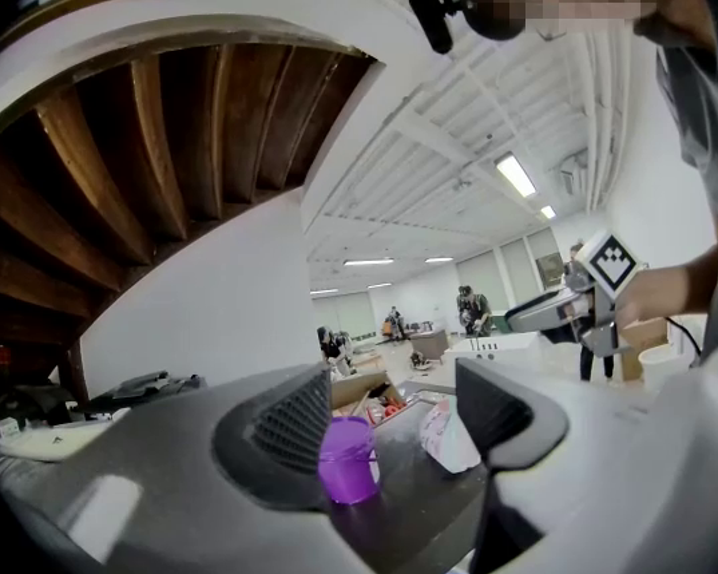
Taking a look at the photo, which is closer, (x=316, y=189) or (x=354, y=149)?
(x=354, y=149)

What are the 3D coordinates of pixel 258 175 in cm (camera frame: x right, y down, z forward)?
(-77.4, -80.8, 132.6)

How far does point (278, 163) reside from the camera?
125.1 centimetres

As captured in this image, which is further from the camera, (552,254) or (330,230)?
(552,254)

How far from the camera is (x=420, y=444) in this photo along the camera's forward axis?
0.524 meters

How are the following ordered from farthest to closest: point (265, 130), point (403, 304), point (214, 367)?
point (403, 304)
point (214, 367)
point (265, 130)

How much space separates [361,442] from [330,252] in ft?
12.056

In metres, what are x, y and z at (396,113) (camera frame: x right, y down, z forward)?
(0.193, -1.026, 0.926)

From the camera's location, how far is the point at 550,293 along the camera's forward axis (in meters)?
0.235

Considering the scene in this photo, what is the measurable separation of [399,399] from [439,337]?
11.161ft

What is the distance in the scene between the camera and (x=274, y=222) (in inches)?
60.92

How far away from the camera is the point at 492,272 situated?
491.6 centimetres

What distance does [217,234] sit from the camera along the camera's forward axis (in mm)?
1279

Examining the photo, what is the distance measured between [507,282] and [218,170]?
240.19 inches

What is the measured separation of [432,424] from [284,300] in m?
1.280

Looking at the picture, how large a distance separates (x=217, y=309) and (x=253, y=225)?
2.175ft

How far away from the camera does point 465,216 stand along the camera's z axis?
3088 millimetres

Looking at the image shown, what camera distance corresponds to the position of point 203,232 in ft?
3.967

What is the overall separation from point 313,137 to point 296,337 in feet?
4.848

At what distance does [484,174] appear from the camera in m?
1.677

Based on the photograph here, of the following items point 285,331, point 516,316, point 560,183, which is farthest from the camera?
point 560,183

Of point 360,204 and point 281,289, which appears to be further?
point 360,204

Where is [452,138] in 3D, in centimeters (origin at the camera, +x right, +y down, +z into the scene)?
(80.1, -131.5, 138.1)
